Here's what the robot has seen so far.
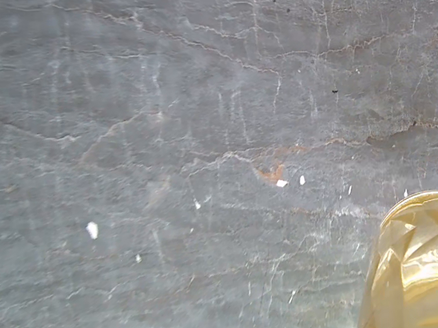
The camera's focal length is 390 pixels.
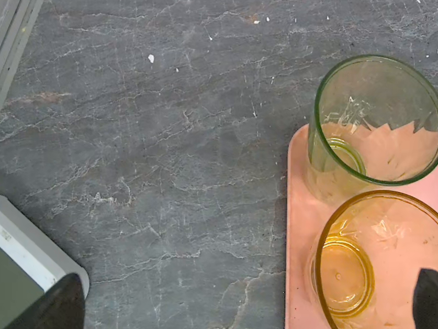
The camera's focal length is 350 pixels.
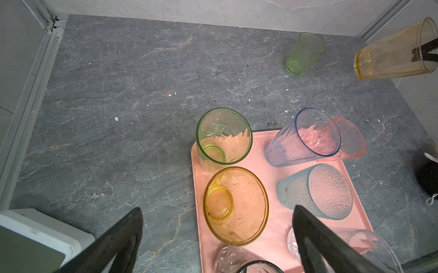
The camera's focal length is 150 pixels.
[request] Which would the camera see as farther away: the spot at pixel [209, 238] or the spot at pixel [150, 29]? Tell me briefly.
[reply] the spot at pixel [150, 29]
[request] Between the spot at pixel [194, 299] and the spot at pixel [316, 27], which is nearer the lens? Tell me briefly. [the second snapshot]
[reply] The spot at pixel [194, 299] is closer to the camera.
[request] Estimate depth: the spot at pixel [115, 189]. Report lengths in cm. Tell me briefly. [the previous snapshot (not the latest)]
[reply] 36.3 cm.
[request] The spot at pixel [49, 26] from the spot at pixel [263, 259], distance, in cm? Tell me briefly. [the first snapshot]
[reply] I get 19.4 cm.
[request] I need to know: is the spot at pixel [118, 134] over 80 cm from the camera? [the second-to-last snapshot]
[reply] No
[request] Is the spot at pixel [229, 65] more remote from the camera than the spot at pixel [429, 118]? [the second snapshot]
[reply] Yes
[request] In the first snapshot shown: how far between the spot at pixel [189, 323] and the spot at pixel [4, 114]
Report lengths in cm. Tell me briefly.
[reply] Approximately 17.3 cm.
